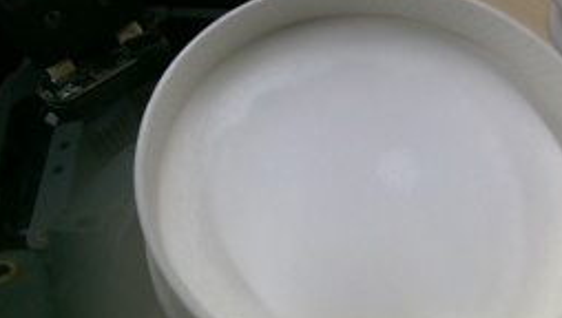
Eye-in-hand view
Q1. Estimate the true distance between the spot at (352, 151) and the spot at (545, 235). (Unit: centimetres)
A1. about 3.2 cm

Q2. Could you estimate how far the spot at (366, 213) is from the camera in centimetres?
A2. about 7.6 cm

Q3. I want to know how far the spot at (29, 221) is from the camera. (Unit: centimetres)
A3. about 13.9 cm

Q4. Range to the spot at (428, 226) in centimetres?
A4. about 7.5 cm

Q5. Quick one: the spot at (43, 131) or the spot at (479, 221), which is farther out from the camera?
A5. the spot at (43, 131)

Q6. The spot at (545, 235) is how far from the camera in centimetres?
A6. about 7.1 cm

